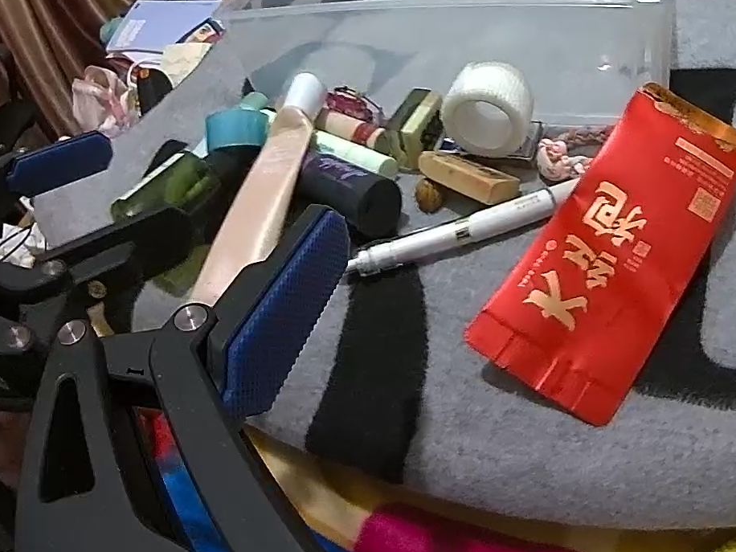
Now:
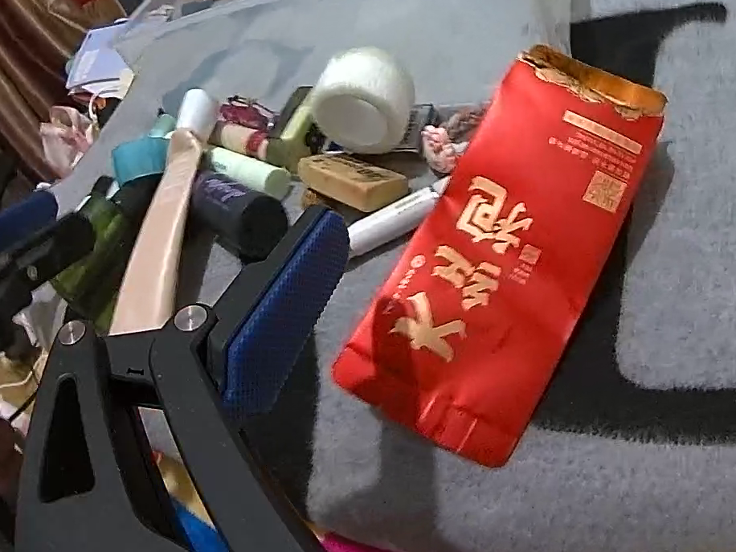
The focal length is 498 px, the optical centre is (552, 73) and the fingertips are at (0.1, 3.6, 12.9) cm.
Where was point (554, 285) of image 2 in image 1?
[659, 276]
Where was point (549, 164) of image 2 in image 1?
[663, 178]
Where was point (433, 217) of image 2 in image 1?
[563, 210]
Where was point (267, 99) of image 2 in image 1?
[372, 95]
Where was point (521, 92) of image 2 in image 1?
[643, 118]
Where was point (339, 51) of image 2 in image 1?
[471, 62]
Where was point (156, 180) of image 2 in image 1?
[253, 151]
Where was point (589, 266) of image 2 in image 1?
[687, 264]
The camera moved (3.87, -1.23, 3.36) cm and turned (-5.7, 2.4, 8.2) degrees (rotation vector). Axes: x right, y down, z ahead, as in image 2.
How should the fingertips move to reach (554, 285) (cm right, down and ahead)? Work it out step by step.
In image 1: (659, 276)
Lens distortion: too large to triangulate
Estimated depth ≈ 13.5 cm
Right of the camera ≈ 0.0 cm
Down from the camera ≈ 6.2 cm
Offset = (right, down, depth) - fingertips = (0.0, 6.2, 13.5) - (0.1, 3.6, 12.9) = (-0.1, 2.6, 0.6) cm
Between the fingers? no
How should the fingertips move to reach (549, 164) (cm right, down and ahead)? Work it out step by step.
In image 1: (663, 178)
Lens distortion: small
Without the rotation = (663, 178) rotated by (5.7, -2.4, -8.2) degrees = (650, 112)
Disparity in x = 650 - 549 = 101 px
Pixels from centre = 650 - 552 = 98 px
Depth = (focal length * move right - pixels from centre * move ahead) / disparity = (498 * 3.87 - 98 * 3.36) / 101 = (1927.26 - 329.28) / 101 = 1597.98 / 101 = 15.8 cm
Right of the camera = (x - centre x) * depth / focal length = (549 - 552) * 15.8 / 498 = -0.1 cm
Down from the camera = (y - centre y) * depth / focal length = (164 - 73) * 15.8 / 498 = 2.9 cm
Offset = (right, down, depth) - fingertips = (-0.1, 2.9, 15.8) - (0.1, 3.6, 12.9) = (-0.2, -0.7, 2.9) cm
Between the fingers? no
